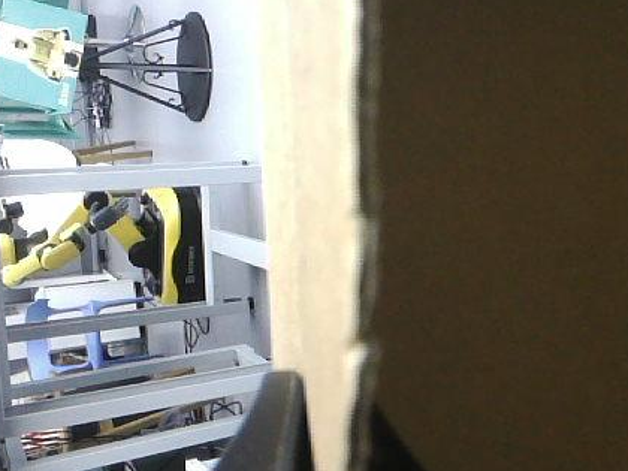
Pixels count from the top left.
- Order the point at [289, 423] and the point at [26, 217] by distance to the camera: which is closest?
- The point at [289, 423].
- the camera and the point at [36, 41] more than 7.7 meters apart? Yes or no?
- No.
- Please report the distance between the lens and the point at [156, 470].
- ~2.57 meters.
